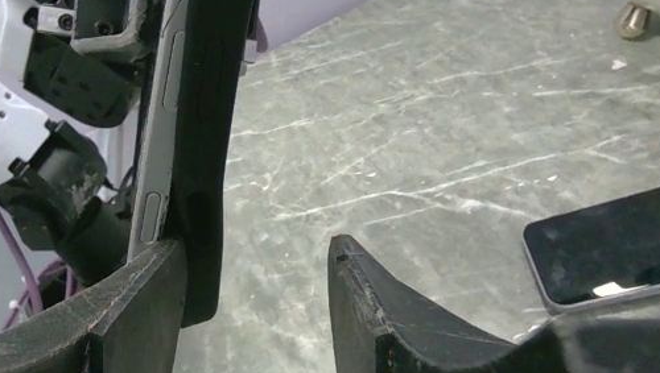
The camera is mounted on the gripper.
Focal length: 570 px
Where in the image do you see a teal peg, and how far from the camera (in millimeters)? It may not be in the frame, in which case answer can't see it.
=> can't see it
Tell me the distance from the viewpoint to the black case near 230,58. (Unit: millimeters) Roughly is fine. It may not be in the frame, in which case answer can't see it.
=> 108mm
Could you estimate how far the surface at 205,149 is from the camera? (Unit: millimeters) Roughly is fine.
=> 118mm
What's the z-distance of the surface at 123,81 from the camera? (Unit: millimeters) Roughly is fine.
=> 297mm
